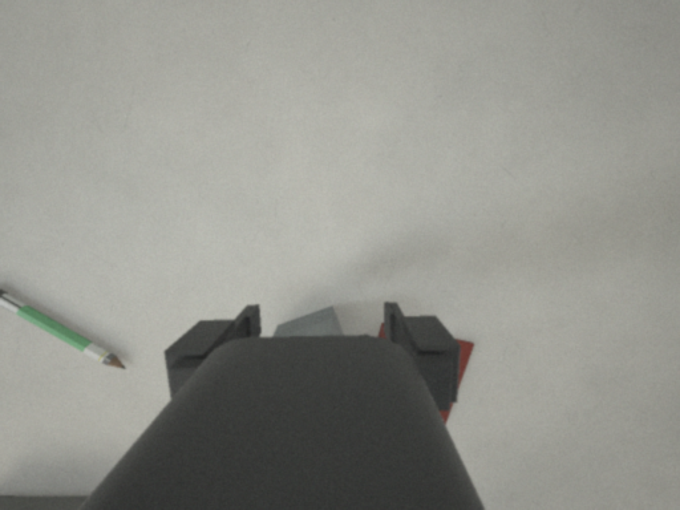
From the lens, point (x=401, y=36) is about 0.17 m away.
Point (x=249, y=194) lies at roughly 0.18 m from the camera.
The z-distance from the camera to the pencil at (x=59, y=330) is 0.19 m.
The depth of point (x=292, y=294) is 0.20 m.
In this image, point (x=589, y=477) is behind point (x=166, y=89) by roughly 0.06 m.
